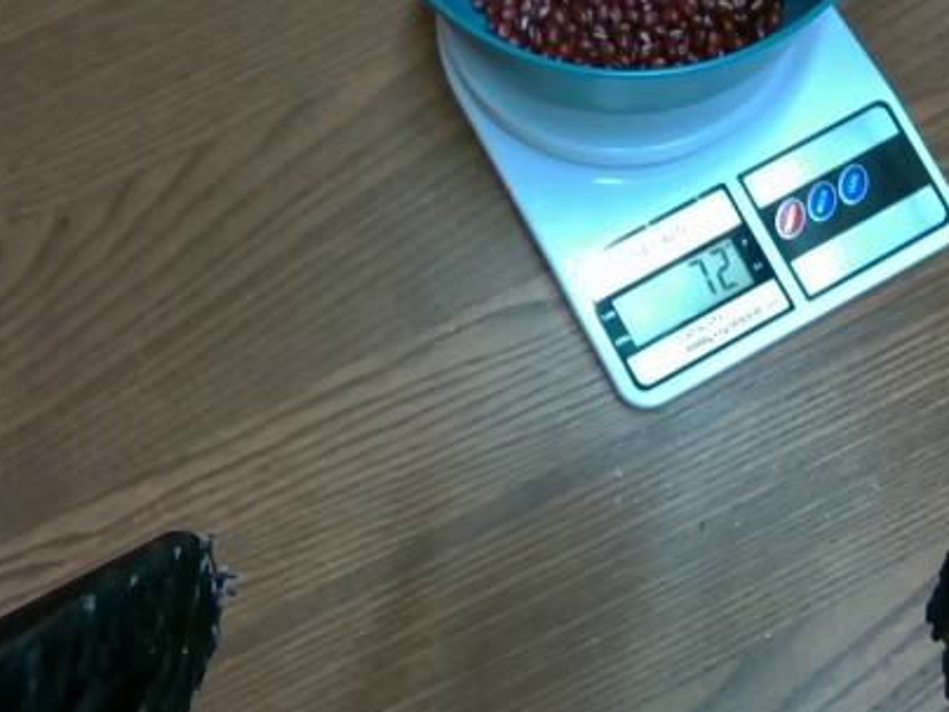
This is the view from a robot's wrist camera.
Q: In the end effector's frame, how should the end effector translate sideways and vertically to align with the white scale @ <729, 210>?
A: 5.4 cm to the right; 2.4 cm down.
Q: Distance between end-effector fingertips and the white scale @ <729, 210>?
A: 21.9 cm.
